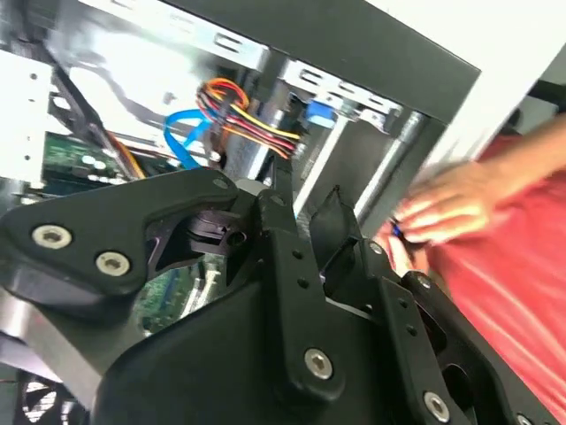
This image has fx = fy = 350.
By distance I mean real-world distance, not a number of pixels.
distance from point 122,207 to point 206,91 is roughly 144 mm
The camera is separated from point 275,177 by 141 mm.
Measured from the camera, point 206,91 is 207 mm away.
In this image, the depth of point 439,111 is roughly 217 mm.
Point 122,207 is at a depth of 81 mm.
